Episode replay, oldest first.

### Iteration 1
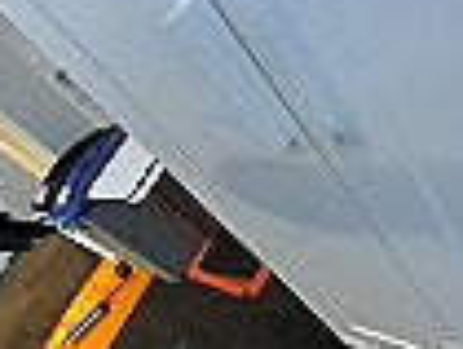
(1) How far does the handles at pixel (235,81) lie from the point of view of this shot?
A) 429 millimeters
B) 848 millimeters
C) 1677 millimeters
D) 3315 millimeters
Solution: A
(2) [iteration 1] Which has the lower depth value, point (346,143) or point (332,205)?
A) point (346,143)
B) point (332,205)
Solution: A
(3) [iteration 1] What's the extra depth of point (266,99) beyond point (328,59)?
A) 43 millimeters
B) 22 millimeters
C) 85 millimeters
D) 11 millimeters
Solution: C

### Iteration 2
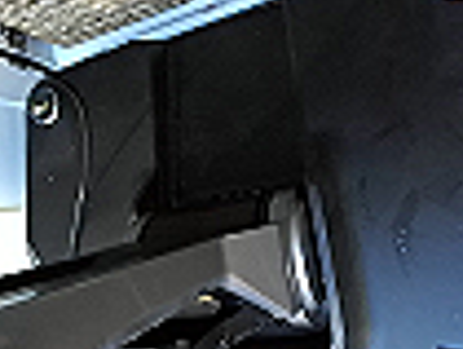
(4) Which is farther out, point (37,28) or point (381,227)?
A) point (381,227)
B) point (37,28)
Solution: B
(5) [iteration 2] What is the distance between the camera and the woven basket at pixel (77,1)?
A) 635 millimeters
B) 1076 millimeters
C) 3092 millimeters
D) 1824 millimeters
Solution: A
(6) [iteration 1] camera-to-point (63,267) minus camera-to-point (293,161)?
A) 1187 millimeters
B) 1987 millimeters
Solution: B
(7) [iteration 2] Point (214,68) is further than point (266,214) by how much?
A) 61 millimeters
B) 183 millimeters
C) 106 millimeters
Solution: B
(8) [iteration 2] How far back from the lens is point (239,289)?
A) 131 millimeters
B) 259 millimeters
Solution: B
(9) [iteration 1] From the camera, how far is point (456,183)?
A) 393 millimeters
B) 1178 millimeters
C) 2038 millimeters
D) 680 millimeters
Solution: A
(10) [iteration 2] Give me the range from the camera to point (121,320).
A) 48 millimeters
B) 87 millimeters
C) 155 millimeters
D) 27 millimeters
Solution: C
